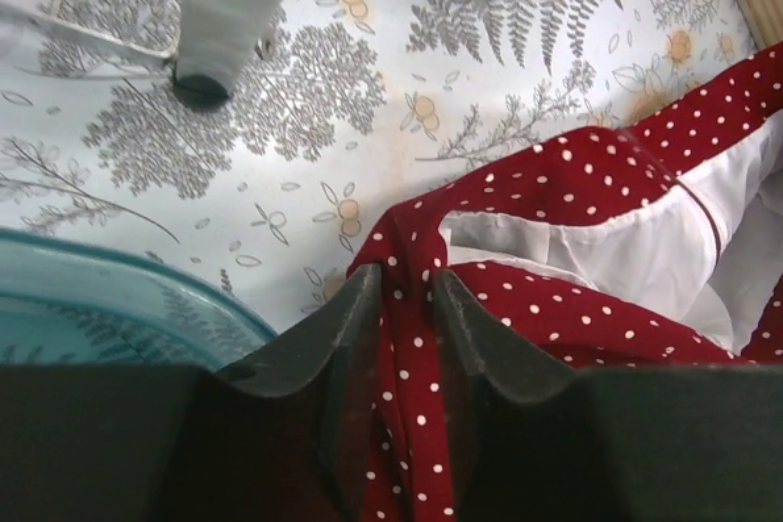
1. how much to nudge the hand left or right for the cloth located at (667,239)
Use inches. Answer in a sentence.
The side-to-side move that centers the gripper on the cloth located at (667,239) is 4.8 in to the right.
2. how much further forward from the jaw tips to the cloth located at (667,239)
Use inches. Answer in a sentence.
Depth-wise, along the approach, the cloth located at (667,239) lies in front of the fingers by 2.6 in.
